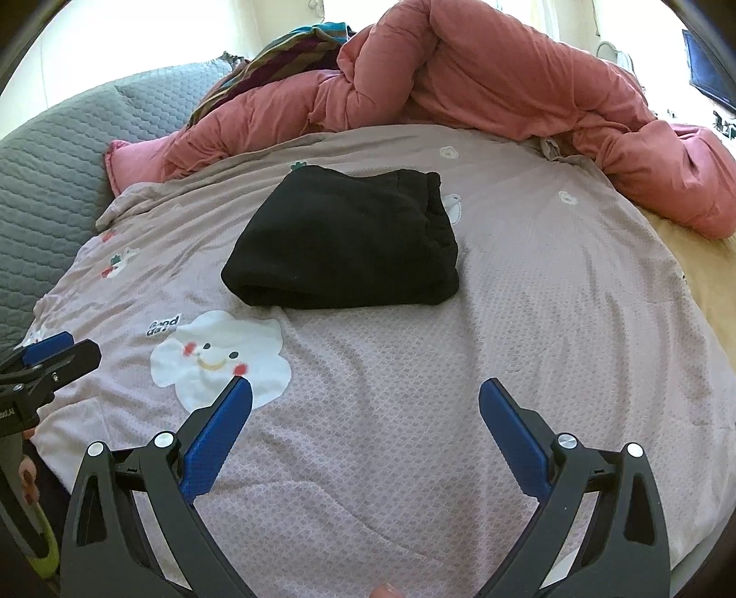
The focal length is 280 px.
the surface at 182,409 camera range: 172 mm.
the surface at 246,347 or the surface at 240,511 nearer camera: The surface at 240,511.
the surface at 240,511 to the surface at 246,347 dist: 126 mm.
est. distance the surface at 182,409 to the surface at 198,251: 274 mm.
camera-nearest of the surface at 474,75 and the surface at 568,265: The surface at 568,265.
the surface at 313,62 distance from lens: 533 mm.
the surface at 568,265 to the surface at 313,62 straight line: 749 mm.
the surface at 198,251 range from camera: 366 mm.
